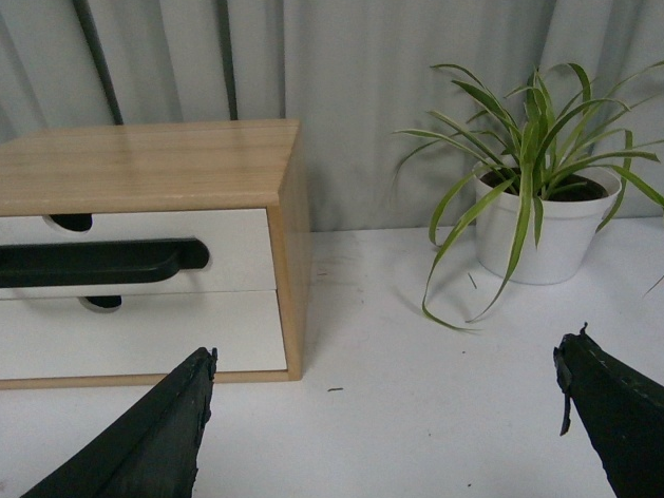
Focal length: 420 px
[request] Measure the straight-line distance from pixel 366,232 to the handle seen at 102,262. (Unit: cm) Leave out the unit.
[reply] 44.7
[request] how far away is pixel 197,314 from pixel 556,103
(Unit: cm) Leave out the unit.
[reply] 53.9
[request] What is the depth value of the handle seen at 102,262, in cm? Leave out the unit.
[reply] 32.7
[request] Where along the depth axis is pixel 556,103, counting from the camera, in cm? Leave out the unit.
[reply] 57.4
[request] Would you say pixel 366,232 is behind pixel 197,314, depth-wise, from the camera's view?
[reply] Yes.
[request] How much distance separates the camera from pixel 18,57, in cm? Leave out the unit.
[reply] 54.7
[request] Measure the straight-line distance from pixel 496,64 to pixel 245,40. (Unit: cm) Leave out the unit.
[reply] 33.7
